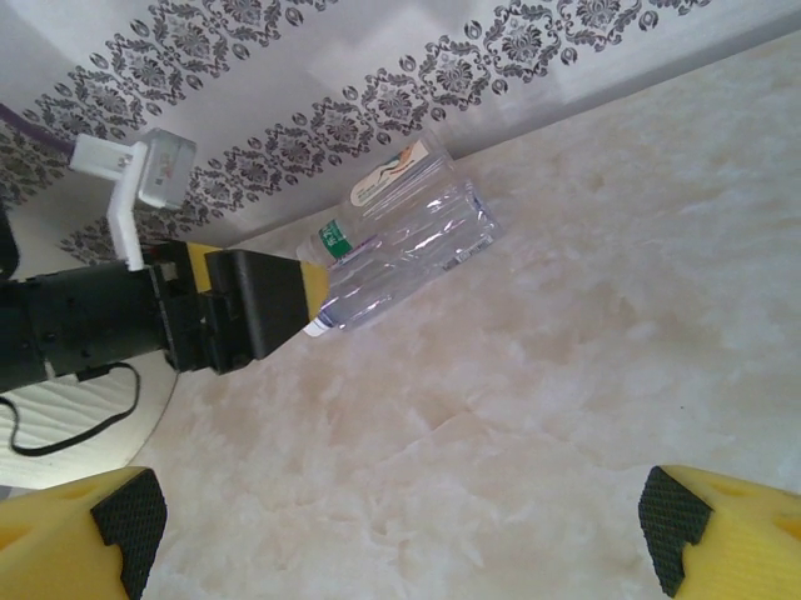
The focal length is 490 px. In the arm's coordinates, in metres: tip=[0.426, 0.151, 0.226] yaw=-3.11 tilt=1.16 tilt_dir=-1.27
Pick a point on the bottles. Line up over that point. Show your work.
Bottles: pixel (413, 243)
Where the gripper would land: (631, 594)
Error right in the picture ~ -0.088 m
Error up in the picture ~ 0.241 m
Picture right, in the arm's axes = (cos(yaw), sin(yaw)) = (cos(-3.11), sin(-3.11)) = (-1.000, -0.032)
Picture up, in the arm's axes = (-sin(yaw), cos(yaw)) = (0.032, -1.000)
Move = error right * picture right + error up * picture up = -0.088 * (-1.000, -0.032) + 0.241 * (0.032, -1.000) = (0.096, -0.238) m
Goal = tip + move = (0.426, 0.151) + (0.096, -0.238) = (0.522, -0.087) m
Length of the move = sqrt(0.096**2 + (-0.238)**2) = 0.257 m
Lined up before the move (within 0.02 m)? 0.257 >= 0.02, so no
